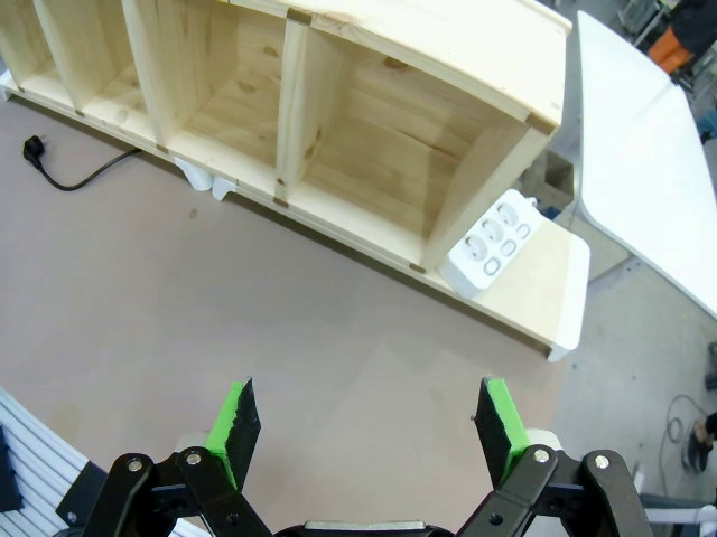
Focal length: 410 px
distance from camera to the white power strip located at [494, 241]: 51.3 centimeters
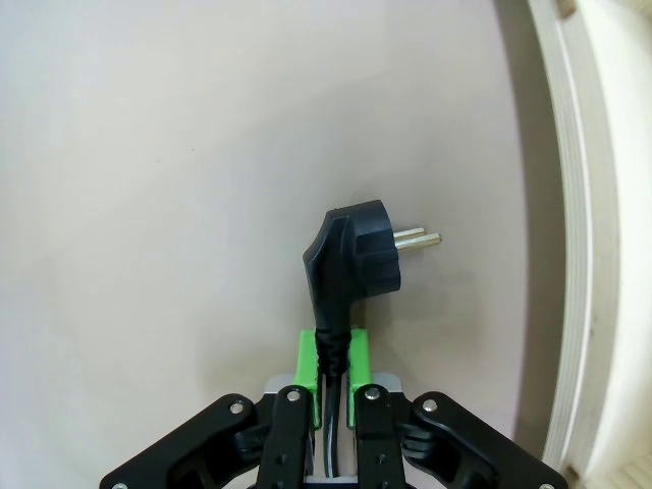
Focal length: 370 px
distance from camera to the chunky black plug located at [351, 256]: 12.2 centimeters
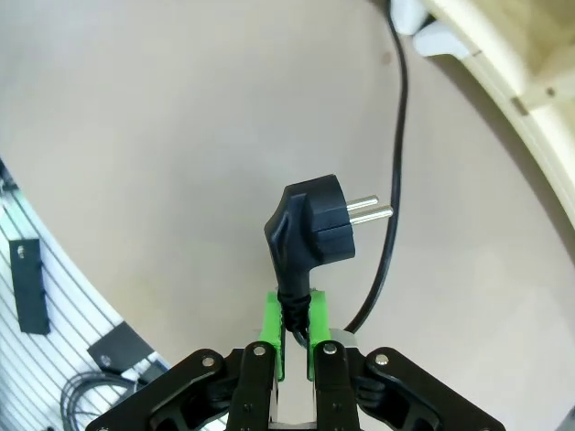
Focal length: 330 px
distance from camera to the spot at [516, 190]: 30.6 centimeters
